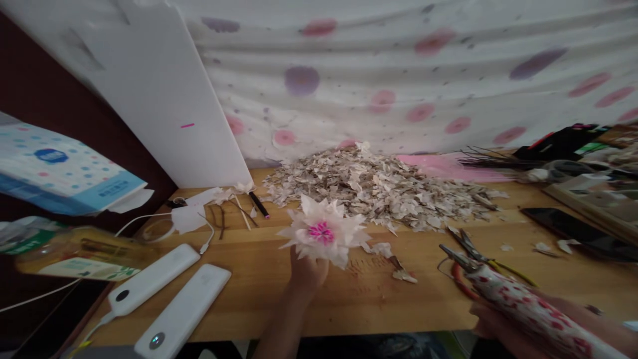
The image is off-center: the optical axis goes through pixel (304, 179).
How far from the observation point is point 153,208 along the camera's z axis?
52.1 cm

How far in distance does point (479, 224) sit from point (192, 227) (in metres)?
0.74

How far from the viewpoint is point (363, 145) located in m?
0.57

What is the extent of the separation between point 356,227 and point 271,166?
55.5 centimetres

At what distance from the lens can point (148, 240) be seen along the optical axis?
0.42 m

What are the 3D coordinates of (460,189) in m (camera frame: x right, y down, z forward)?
(0.448, 0.037, 0.452)

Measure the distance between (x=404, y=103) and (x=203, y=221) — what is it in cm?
76.0

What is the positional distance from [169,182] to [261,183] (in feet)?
1.07

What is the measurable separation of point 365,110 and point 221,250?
25.94 inches

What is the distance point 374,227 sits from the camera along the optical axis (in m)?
0.39

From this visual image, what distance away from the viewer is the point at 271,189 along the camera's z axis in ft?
1.81

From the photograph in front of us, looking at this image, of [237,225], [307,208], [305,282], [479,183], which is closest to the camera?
[307,208]

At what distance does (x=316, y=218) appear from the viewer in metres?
0.19

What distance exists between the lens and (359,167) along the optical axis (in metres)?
0.47

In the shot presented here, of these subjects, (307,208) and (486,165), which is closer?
(307,208)

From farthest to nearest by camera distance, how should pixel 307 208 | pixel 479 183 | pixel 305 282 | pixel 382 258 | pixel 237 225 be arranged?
pixel 479 183 → pixel 237 225 → pixel 382 258 → pixel 305 282 → pixel 307 208

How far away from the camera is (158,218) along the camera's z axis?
0.49 m

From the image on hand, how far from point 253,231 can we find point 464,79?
2.588 feet

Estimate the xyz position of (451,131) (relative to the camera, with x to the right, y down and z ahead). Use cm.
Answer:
(54.4, -23.7, 58.2)

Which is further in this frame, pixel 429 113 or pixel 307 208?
pixel 429 113

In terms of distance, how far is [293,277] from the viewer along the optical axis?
0.786ft

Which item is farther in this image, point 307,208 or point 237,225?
point 237,225

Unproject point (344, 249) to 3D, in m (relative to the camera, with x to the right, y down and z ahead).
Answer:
(0.045, 0.104, 0.176)
